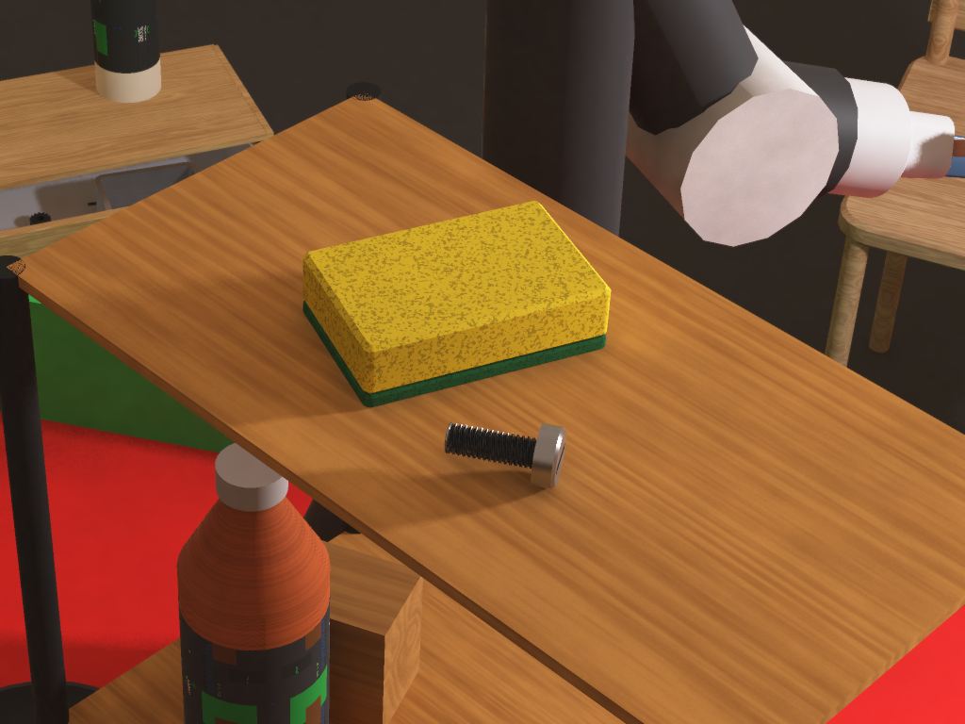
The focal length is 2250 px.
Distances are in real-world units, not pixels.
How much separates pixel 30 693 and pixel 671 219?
2.071m

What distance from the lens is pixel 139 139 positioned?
257.0 centimetres

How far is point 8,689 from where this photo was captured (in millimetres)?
1383

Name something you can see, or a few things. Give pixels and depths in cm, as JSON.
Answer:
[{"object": "bolt", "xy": [513, 450], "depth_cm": 80.9}]

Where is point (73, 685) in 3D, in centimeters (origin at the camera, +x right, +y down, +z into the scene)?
(-25.1, 19.9, 138.7)

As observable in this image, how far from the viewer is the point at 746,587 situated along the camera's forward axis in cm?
77.9

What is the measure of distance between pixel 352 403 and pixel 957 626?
796 mm

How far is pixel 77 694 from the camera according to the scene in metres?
1.390

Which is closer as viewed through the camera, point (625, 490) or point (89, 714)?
point (625, 490)

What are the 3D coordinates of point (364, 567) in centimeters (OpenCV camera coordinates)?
(-5.6, 9.7, 106.3)

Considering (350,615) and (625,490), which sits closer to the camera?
(625,490)

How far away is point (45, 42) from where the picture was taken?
364.4 cm

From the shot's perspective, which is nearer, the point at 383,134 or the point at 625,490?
the point at 625,490

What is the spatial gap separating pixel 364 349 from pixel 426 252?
64 mm

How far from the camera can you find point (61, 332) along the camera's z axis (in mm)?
1597

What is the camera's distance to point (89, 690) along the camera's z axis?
138.6 cm

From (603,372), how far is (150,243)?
0.196 meters

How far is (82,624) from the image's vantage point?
4.897 feet
